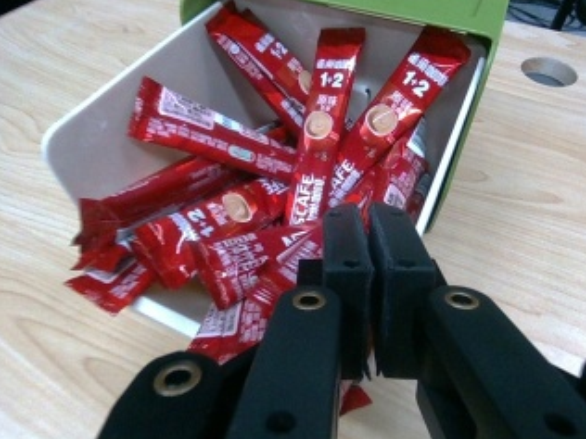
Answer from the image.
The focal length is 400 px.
### Can you see whether the red sachet at pixel column 245, row 319 or pixel column 286, row 110 is farther from the camera?
pixel column 286, row 110

### What distance separates the red sachet at pixel column 245, row 319 from pixel column 434, row 165 in inches?
4.4

### Which is the more faraway one, pixel column 41, row 356 or pixel column 473, row 175?
pixel column 473, row 175

### How far away does pixel column 434, row 165 sit from the point where this was shot in inches?
7.2

### Pixel column 535, row 154 is how far from the camera in inches?
11.4

### Estimate, in the real 3D scene, the distance from pixel column 223, row 108 to pixel column 23, row 67. Report lengths in inches.
10.9

### Tell me the distance from the viewpoint to pixel column 23, row 67. Report lengths in inches.
15.5

### Find the distance between pixel column 223, row 108 and the camera. Report lengths in inches.
9.3

